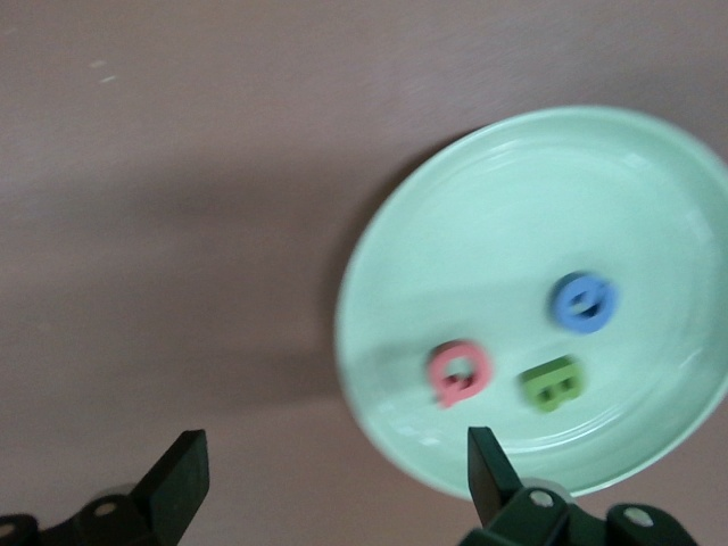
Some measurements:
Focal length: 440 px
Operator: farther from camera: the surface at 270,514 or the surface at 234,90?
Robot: the surface at 270,514
